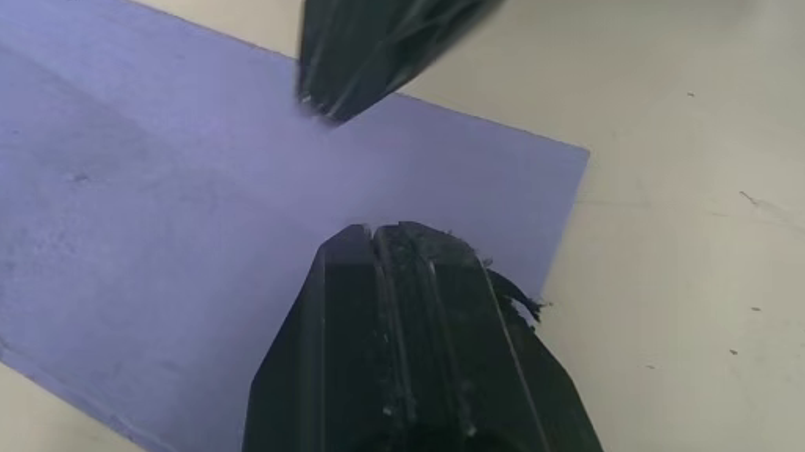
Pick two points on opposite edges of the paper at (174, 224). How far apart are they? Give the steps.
Physical span ≈ 7.6 cm
Opposite edges: (109, 424), (235, 41)
Span in pixels = √((235 − 109)² + (424 − 41)²) = 403 px
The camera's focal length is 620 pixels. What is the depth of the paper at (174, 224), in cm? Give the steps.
Distance = focal length × physical span ÷ span in pixels = 620 × 7.6 ÷ 403 = 11.7 cm
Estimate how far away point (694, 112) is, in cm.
11.3
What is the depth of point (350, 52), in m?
0.093
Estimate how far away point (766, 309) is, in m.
0.098
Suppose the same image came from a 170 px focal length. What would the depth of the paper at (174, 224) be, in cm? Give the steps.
Distance = focal length × physical span ÷ span in pixels = 170 × 7.6 ÷ 403 = 3.2 cm
